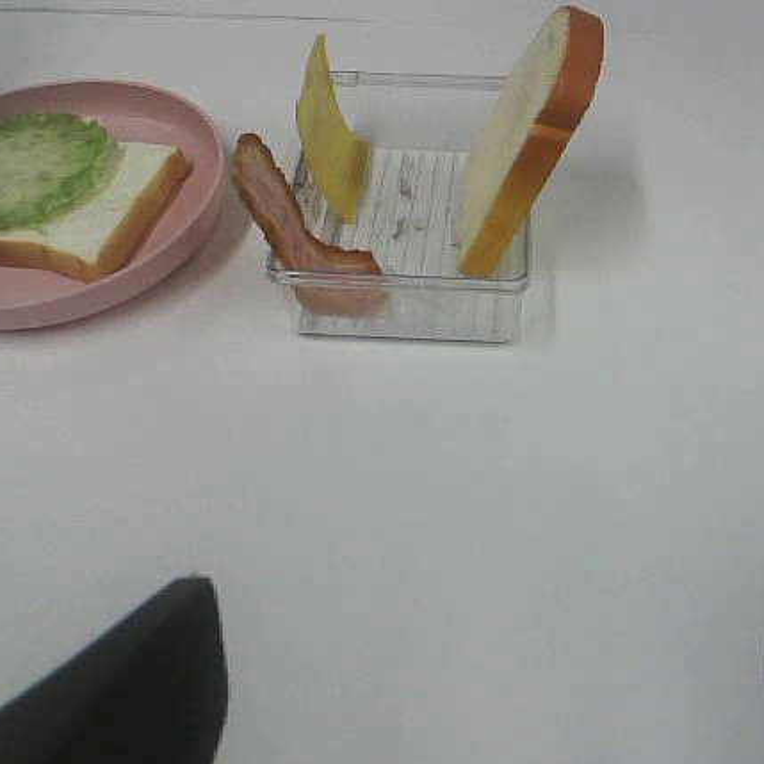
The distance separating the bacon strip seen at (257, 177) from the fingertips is 36.1 centimetres.
